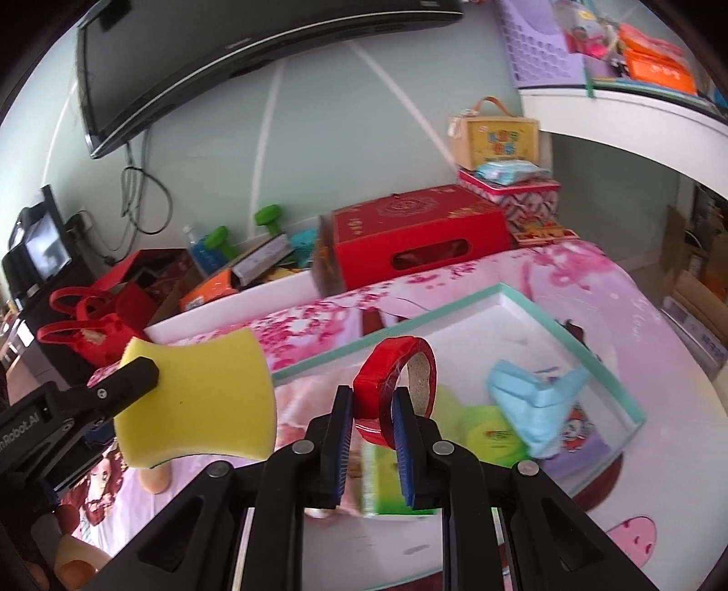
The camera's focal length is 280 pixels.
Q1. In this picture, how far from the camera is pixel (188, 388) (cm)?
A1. 12.3 cm.

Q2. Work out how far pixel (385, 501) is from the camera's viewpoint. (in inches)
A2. 6.0 in.

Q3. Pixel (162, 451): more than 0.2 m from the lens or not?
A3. No.

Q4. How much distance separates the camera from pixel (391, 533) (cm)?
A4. 16.4 cm.

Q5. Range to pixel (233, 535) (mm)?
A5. 49 mm.

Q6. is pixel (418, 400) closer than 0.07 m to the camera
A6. No.

